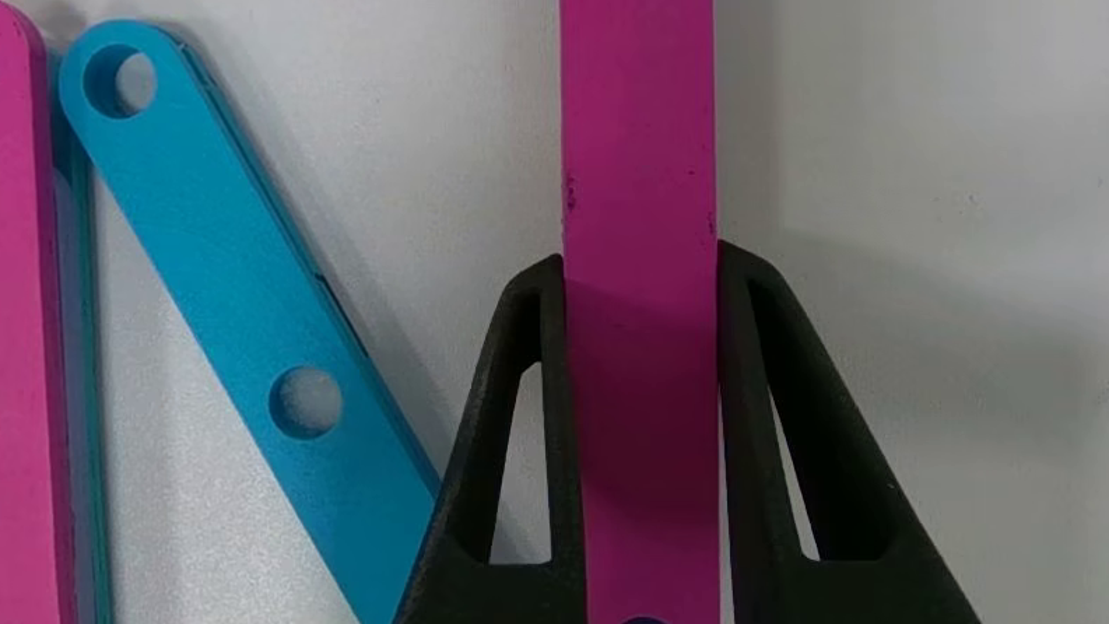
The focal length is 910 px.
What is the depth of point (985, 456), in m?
0.126
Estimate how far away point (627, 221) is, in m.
0.115
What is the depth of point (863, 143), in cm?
12.6
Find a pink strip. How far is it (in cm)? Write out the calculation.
Position in the image: (638, 7)
Opposite edges: (565, 263), (716, 261)
Apparent size = √((716 − 565)² + (263 − 261)²) = 151 px
Real size ≈ 1.9 cm
Distance = focal length × real size / apparent size = 910 × 1.9 / 151 = 11.5 cm
